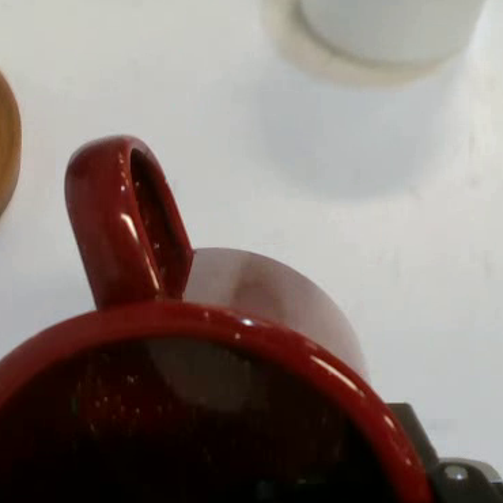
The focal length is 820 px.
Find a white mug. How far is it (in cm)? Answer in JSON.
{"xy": [393, 16], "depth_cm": 40.9}
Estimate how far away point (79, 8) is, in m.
0.456
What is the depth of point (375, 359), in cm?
35.8
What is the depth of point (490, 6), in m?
0.467
